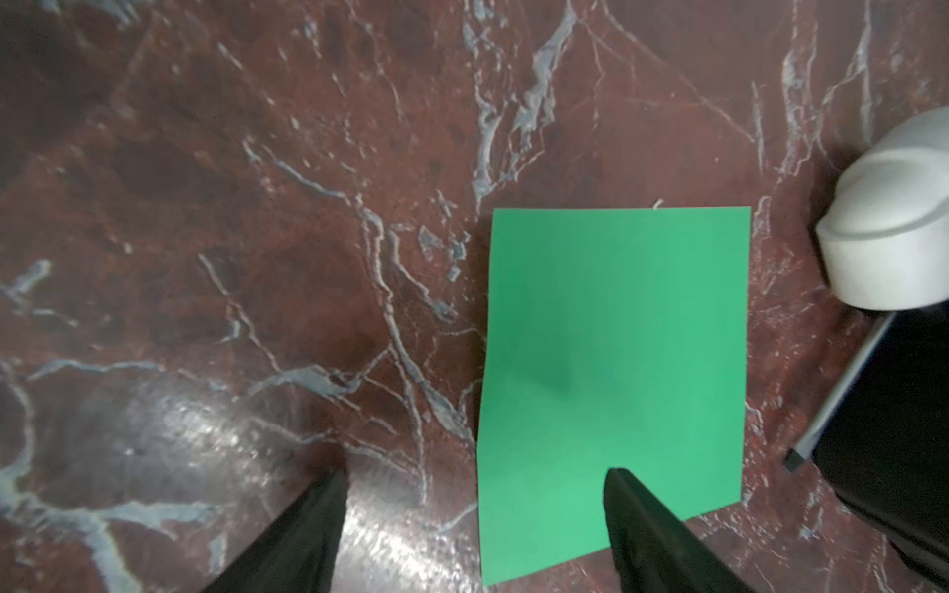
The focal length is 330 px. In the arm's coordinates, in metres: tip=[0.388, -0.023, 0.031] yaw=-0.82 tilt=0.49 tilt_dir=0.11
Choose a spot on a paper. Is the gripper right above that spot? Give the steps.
Paper: pixel (618, 291)
Where the gripper would land: (460, 454)
Offset right in the picture ≈ 0.059 m
Offset up in the picture ≈ 0.050 m
Picture right, in the arm's axes = (cos(yaw), sin(yaw)) = (cos(-0.82), sin(-0.82)) = (0.682, -0.731)
Picture up, in the arm's axes = (-sin(yaw), cos(yaw)) = (0.731, 0.682)
Move = offset right * picture right + offset up * picture up = 0.059 * (0.682, -0.731) + 0.050 * (0.731, 0.682) = (0.077, -0.009) m
Target = tip + move = (0.388, -0.023) + (0.077, -0.009) = (0.465, -0.032) m
Length of the move = sqrt(0.077^2 + (-0.009)^2) = 0.078 m
Lined up (within 0.02 m)? 0.078 >= 0.02, so no
